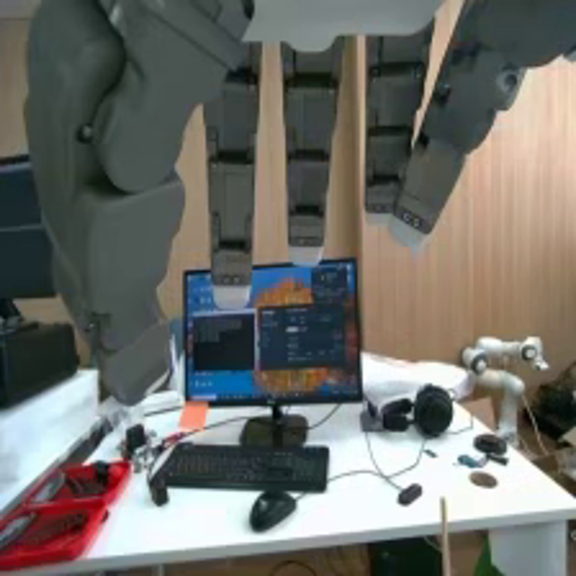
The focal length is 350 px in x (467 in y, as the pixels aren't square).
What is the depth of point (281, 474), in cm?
86.9
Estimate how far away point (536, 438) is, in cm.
264.3
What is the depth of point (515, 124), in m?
2.690
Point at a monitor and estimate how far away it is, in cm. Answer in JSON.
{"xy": [273, 335], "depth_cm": 107.9}
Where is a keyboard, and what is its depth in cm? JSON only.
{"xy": [245, 466], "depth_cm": 90.7}
